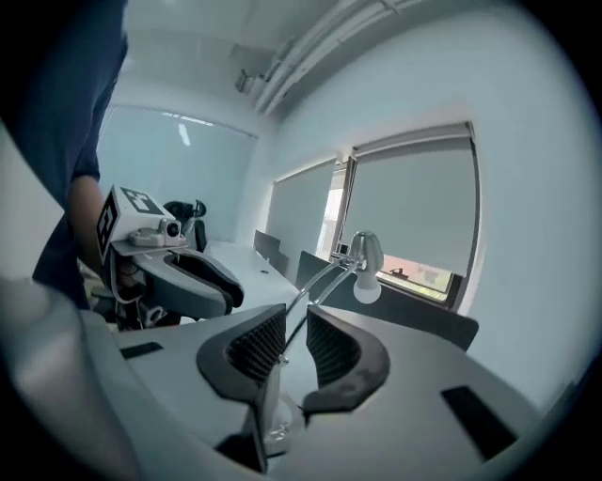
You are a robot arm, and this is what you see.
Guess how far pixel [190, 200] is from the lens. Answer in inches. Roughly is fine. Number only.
62
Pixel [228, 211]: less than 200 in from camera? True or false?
True
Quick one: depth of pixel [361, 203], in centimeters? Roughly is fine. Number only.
83
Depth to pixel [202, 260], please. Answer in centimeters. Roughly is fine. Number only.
15
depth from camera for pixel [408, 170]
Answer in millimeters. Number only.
593
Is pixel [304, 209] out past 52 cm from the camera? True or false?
True
